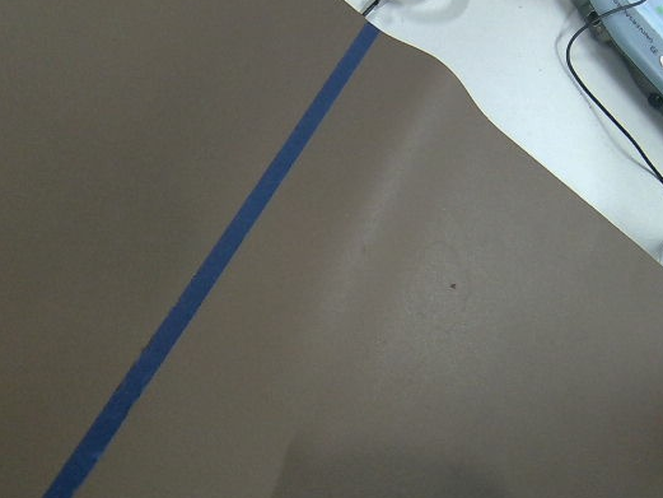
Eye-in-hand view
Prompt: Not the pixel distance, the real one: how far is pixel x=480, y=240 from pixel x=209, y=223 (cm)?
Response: That's roughly 16.5 centimeters.

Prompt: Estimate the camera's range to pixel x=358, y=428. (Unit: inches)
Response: Roughly 11.6 inches from the viewpoint.

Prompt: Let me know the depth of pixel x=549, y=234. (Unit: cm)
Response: 38.5 centimeters.

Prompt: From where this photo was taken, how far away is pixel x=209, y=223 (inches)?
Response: Close to 11.4 inches.

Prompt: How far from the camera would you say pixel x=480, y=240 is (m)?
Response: Close to 0.360 meters.

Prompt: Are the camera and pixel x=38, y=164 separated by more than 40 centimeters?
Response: Nope.

